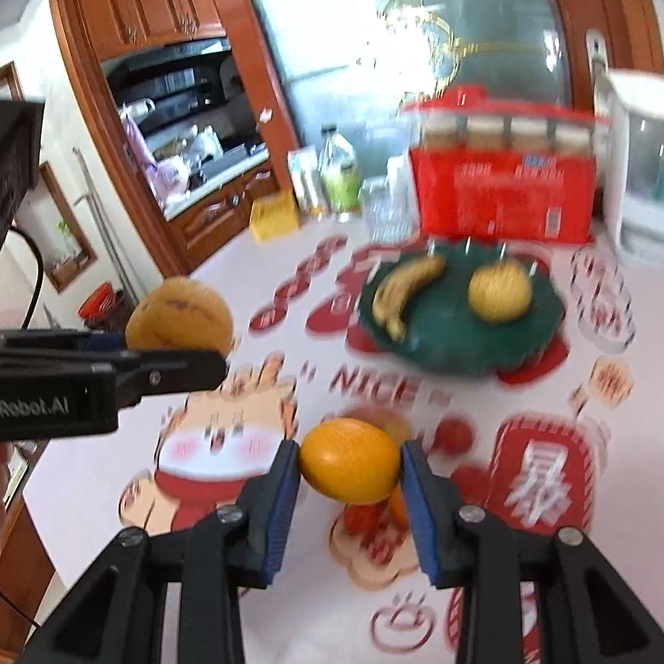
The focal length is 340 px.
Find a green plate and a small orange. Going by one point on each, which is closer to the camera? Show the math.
Green plate: at (445, 335), depth ≈ 34.7 cm
Small orange: at (349, 460), depth ≈ 10.7 cm
Compare the depths: 10.7 < 34.7
Answer: small orange
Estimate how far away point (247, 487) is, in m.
0.092
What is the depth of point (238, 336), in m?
0.442
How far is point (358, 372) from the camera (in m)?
0.349
